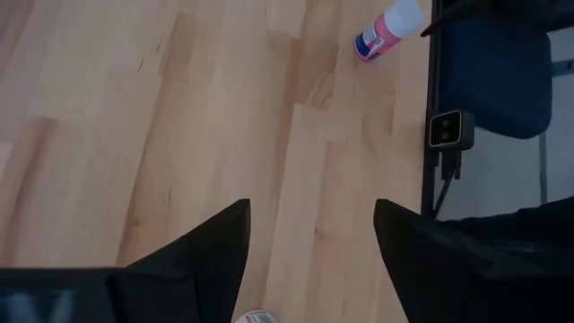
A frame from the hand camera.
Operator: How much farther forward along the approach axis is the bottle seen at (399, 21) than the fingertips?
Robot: 242 millimetres.
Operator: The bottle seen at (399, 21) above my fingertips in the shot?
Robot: Yes.
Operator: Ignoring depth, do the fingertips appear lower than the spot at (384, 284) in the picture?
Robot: No.
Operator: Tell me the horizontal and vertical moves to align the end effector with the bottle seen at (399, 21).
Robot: Right: 106 millimetres and up: 93 millimetres.
